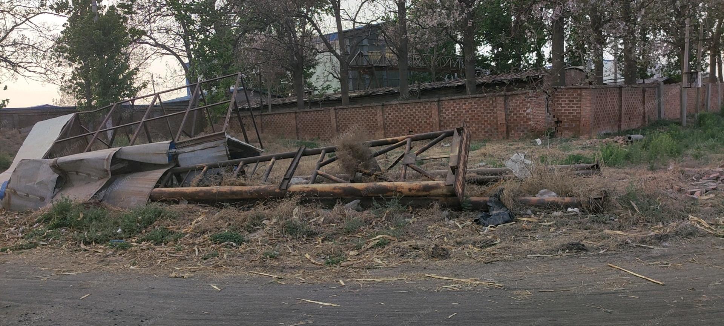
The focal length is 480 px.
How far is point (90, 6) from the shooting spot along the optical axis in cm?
2200

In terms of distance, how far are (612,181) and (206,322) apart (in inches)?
294

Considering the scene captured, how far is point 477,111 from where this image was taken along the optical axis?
20.0 meters

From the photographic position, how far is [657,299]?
389 cm

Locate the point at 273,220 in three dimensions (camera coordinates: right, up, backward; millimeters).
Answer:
(-1273, -825, -6898)

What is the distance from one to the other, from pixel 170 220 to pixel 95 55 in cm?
1737

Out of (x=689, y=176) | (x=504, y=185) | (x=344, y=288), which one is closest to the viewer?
(x=344, y=288)

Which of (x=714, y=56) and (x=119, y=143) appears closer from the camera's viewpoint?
(x=119, y=143)

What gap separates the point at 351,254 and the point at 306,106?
30.7 meters

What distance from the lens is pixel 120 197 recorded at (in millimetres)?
8547

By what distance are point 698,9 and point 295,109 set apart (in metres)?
19.3

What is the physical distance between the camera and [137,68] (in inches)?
915

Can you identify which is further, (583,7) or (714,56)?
(714,56)

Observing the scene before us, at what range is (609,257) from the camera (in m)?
5.04

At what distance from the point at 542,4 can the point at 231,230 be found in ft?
42.5

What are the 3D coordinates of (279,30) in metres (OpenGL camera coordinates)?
(-4.26, 6.81, -24.78)

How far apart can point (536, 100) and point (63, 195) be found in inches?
620

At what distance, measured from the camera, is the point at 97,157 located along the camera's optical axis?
8594mm

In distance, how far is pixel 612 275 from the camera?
4.49m

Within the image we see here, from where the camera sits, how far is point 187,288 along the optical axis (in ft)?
15.6

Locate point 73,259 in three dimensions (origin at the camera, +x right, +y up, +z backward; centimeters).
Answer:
(-371, -124, -618)

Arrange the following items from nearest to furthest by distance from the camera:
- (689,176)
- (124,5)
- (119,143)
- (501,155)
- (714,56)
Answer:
(689,176), (501,155), (119,143), (124,5), (714,56)

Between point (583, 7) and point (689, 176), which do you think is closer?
point (689, 176)
